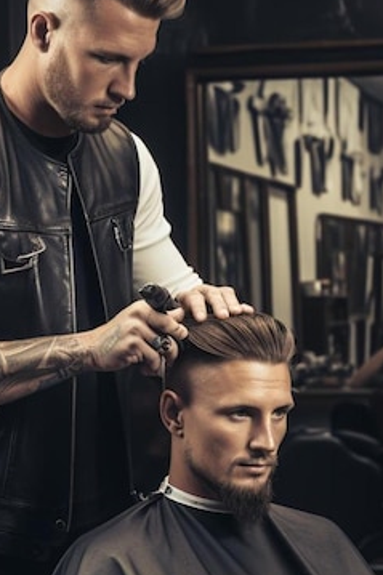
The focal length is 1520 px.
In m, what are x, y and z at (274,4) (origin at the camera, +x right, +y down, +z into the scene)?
(0.34, -1.15, 6.18)

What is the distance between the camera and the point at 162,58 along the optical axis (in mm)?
6274

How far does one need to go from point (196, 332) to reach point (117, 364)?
0.87 ft

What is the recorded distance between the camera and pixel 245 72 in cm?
616

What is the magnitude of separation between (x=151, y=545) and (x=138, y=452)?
5.80 feet

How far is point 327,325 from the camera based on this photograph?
20.3 feet

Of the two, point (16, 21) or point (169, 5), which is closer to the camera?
point (169, 5)

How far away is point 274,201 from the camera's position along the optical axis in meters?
6.23

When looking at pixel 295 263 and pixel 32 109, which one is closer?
pixel 32 109

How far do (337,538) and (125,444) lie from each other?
1.31 ft

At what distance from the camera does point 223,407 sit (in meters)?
2.06

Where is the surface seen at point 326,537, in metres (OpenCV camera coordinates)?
(0.20, 0.37, 2.22)

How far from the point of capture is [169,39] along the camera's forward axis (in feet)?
20.5

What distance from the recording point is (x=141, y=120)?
20.7 ft

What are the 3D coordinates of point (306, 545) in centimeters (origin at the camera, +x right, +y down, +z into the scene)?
(17, 37, 219)

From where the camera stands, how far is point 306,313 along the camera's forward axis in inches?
244

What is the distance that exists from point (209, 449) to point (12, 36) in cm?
373

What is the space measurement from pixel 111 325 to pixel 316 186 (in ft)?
14.8

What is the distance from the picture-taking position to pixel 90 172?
2.02 metres

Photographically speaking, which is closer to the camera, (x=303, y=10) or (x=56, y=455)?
(x=56, y=455)

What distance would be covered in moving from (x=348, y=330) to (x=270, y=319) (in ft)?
13.6
